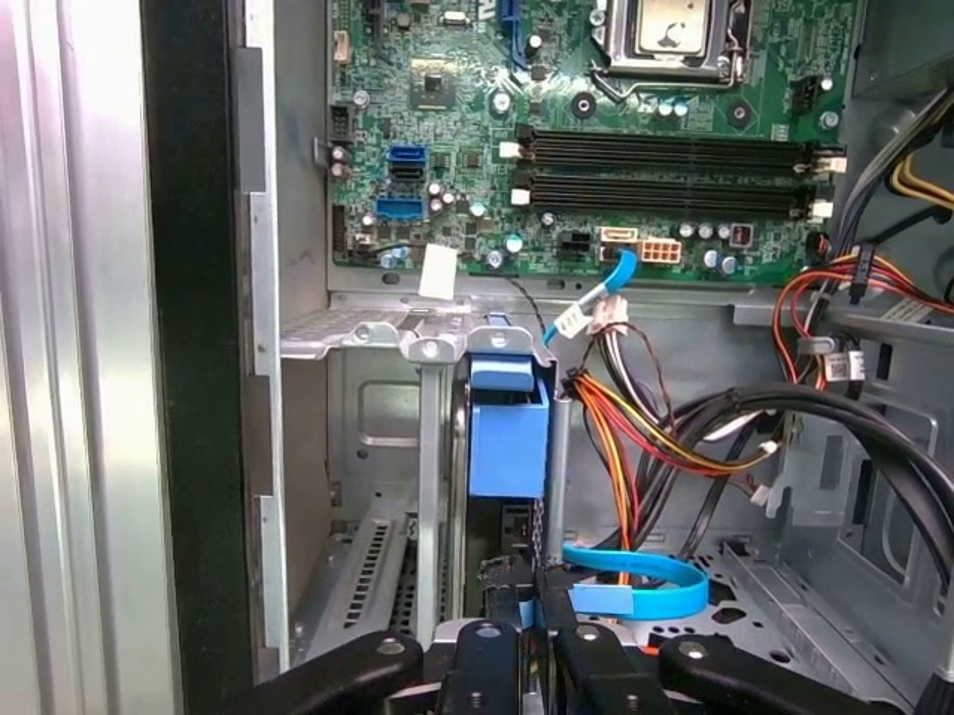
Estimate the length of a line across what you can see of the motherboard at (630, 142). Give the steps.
Real span ≈ 24.8 cm
Edge pixels: (328, 142), (836, 142)
Span in the image = 836 - 328 = 508 px
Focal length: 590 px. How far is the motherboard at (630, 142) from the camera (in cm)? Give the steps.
Depth = focal length * real span / span in the image = 590 * 24.8 / 508 = 28.8 cm
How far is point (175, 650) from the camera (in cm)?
15.9
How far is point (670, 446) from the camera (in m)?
0.24
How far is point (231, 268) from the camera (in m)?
0.14
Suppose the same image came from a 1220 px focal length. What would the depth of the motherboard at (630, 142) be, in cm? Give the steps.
Depth = focal length * real span / span in the image = 1220 * 24.8 / 508 = 59.6 cm
